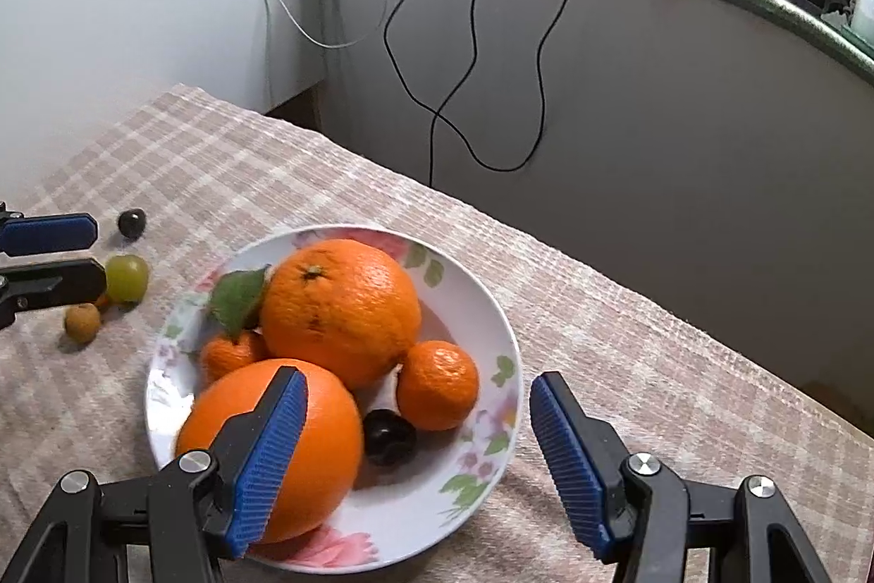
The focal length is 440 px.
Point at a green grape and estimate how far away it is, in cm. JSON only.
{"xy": [127, 278], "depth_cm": 23.2}
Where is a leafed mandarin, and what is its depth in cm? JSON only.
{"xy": [230, 354], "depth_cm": 17.9}
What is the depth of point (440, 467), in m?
0.17
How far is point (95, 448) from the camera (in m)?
0.18
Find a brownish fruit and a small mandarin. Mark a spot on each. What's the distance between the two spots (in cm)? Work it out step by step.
Brownish fruit: at (83, 323), depth ≈ 21.4 cm
Small mandarin: at (438, 385), depth ≈ 16.9 cm
Offset in the image plane ≈ 21.9 cm
Depth offset = 21.4 - 16.9 = 4.5 cm
Total distance = √(offset in the image plane² + depth offset²) = √(21.9² + 4.5²) = 22.4 cm
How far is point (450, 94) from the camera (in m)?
0.54
